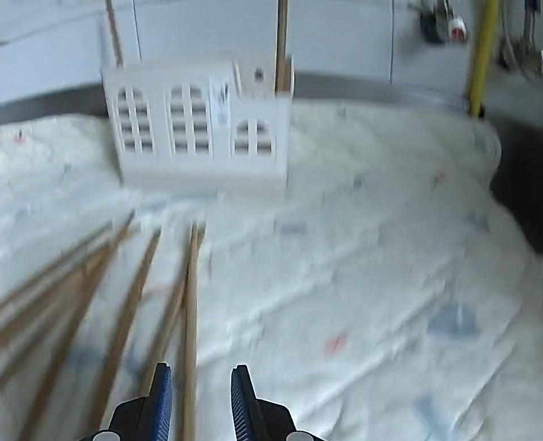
Input: What is the distance between the white utensil holder near (199, 127) and the tiled wall near (342, 14), measured point to point (mm)?
Output: 245
Input: i need the depth for point (440, 109)
[mm]
Output: 409
Input: which is deeper the single chopstick near (189, 355) or the white utensil holder near (199, 127)
Output: white utensil holder
Input: I need to know which is nearer the camera, the tiled wall near (342, 14) or the quilted white cloth near (397, 310).
Output: quilted white cloth
Input: Depth to point (373, 124), please. [mm]
Output: 419
Input: closest to cam between point (103, 212) and point (39, 259)?
Output: point (39, 259)
